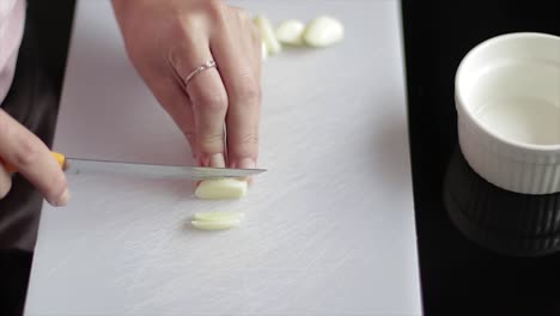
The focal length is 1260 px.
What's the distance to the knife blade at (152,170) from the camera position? ~666 millimeters.
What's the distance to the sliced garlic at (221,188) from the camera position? ~663 millimeters.
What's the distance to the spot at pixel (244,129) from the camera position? ~648 millimeters.
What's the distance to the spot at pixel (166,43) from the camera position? ~652 millimeters.
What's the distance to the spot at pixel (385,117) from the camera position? ~700 millimeters.
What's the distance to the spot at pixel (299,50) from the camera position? ~731 millimeters.
